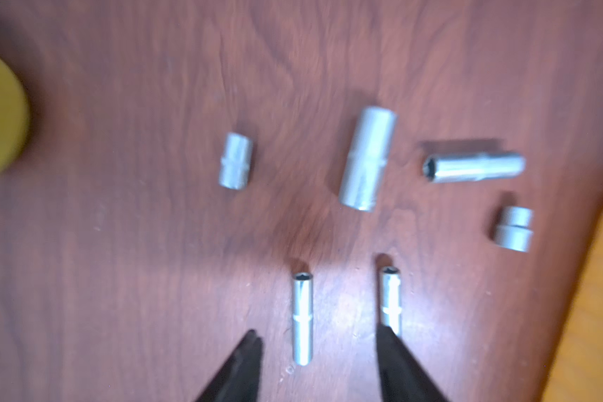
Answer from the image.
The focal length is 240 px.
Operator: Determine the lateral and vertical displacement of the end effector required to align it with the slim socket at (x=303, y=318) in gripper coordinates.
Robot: left by 1.1 centimetres; down by 2.7 centimetres
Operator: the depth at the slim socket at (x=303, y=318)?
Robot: about 13.2 centimetres
